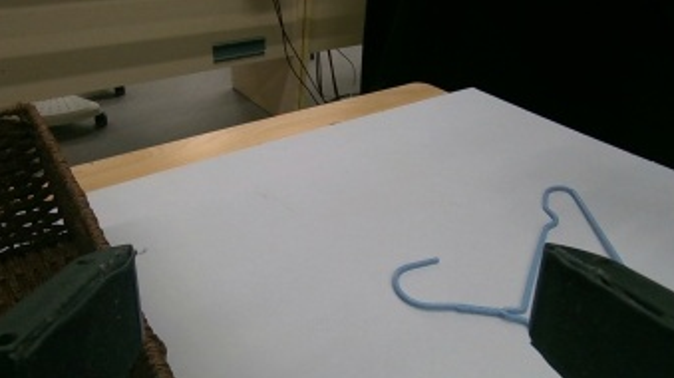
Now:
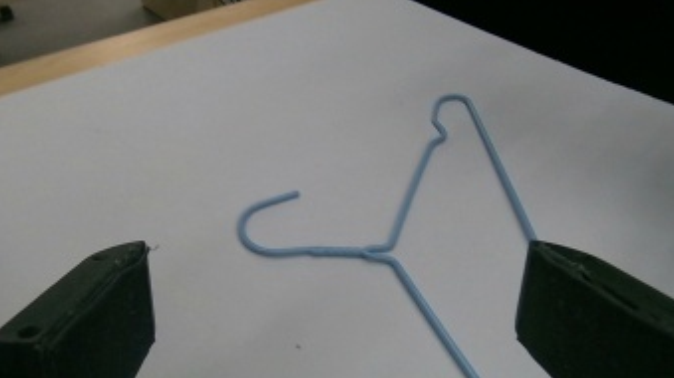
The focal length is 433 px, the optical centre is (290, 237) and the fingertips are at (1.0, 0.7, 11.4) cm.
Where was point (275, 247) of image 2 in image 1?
[426, 301]
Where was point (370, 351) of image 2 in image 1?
out of view
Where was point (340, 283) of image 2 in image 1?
[485, 336]
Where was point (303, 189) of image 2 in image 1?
[441, 257]
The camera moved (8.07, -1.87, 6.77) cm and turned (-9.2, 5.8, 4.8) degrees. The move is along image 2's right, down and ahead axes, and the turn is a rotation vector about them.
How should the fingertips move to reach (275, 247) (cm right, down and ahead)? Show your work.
In image 1: (426, 301)
Lens distortion: small
Without the rotation = (426, 301) rotated by (9.2, -5.8, -4.8) degrees = (380, 221)
Disparity in x = 380 - 275 = 105 px
Pixels from centre = 380 - 290 = 90 px
Depth = (focal length * move right - pixels from centre * move ahead) / disparity = (433 * 8.07 - 90 * 6.77) / 105 = (3494.31 - 609.3) / 105 = 2885.01 / 105 = 27.5 cm
Right of the camera = (x - centre x) * depth / focal length = (275 - 290) * 27.5 / 433 = -1.0 cm
Down from the camera = (y - centre y) * depth / focal length = (247 - 237) * 27.5 / 433 = 0.6 cm
From the fingertips = (right, down, depth) - fingertips = (-1.0, 0.6, 27.5) - (1.0, 0.7, 11.4) = (-2.0, -0.1, 16.1) cm
Between the fingers? no
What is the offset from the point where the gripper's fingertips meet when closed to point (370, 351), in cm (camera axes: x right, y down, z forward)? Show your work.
In image 1: out of view, so can't triangulate
Depth by eye: about 23.3 cm
Right of the camera = (x - centre x) * depth / focal length = (370 - 290) * 23.3 / 433 = 4.3 cm
Down from the camera = (y - centre y) * depth / focal length = (351 - 237) * 23.3 / 433 = 6.1 cm
From the fingertips = (right, down, depth) - fingertips = (4.3, 6.1, 23.3) - (1.0, 0.7, 11.4) = (3.3, 5.4, 11.9) cm
Between the fingers? no
